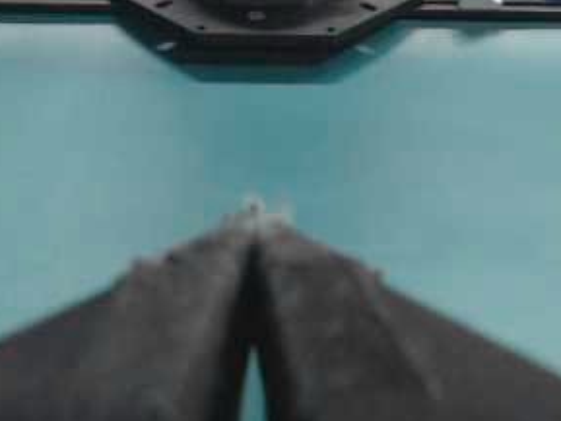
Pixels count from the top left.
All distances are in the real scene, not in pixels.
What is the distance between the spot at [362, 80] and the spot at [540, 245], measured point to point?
185 mm
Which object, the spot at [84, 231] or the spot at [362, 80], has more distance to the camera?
The spot at [362, 80]
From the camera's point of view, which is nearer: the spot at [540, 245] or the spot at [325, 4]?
The spot at [540, 245]
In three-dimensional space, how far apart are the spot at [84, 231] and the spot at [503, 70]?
290 mm
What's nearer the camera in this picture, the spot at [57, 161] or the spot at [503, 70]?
The spot at [57, 161]
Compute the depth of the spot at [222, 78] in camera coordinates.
721 mm
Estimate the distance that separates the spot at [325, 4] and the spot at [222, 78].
77 mm
